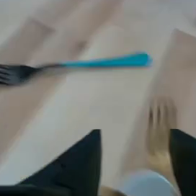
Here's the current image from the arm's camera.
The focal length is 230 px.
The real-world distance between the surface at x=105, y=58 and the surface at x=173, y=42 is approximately 11.4 centimetres.
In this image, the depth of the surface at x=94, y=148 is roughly 8.4 centimetres.
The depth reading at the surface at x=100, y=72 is 26.9 centimetres.
